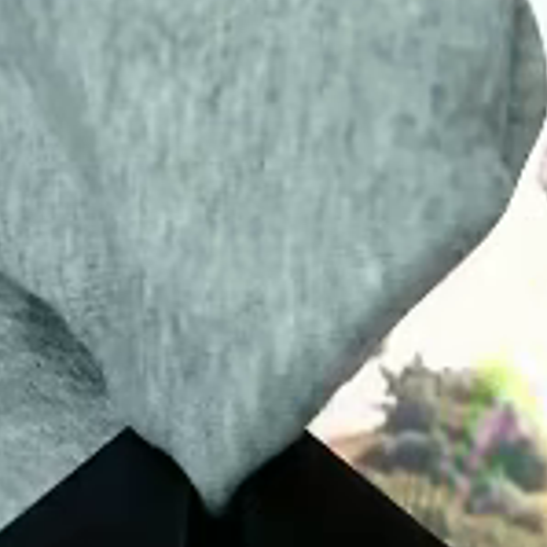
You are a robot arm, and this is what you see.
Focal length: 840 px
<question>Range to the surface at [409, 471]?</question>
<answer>Approximately 202 millimeters.</answer>
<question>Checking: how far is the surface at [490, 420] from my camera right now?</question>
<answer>I'd estimate 193 millimeters.</answer>
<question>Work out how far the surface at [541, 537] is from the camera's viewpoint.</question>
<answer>About 186 millimeters.</answer>
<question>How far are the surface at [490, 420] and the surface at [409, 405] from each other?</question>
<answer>Roughly 19 millimeters.</answer>
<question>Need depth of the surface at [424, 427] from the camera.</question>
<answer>It's roughly 200 millimeters from the lens.</answer>
